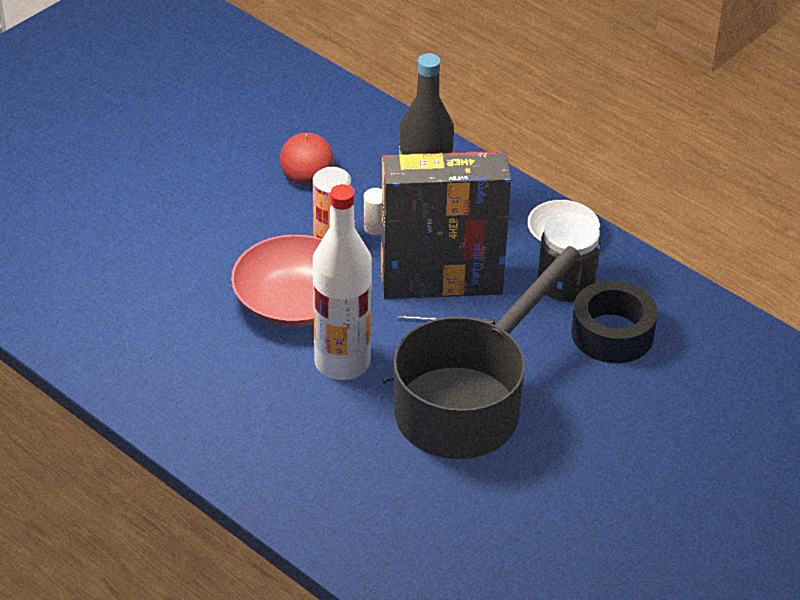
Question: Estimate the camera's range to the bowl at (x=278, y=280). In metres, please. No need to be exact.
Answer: 2.9 meters

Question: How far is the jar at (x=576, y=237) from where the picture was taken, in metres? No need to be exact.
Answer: 2.8 meters

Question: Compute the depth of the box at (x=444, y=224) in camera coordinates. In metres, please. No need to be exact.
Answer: 2.8 meters

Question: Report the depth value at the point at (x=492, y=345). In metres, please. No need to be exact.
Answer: 2.7 meters

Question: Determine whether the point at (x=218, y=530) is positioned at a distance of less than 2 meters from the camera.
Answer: No

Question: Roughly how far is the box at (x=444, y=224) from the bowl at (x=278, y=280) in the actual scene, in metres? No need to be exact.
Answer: 0.3 meters

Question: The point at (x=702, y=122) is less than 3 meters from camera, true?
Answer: No

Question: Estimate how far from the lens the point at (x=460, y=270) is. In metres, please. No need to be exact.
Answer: 2.8 meters

